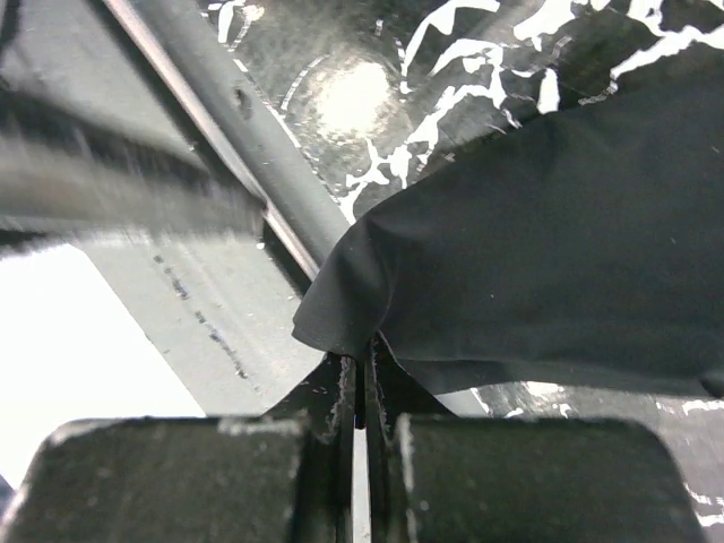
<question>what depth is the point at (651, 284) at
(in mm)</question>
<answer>125 mm</answer>
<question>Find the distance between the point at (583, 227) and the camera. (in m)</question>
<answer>0.127 m</answer>
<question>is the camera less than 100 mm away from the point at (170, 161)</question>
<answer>Yes</answer>
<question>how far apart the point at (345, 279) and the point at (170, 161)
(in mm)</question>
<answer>66 mm</answer>
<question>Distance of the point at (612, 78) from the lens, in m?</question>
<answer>0.114 m</answer>
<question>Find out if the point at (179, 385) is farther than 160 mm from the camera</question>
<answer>Yes</answer>
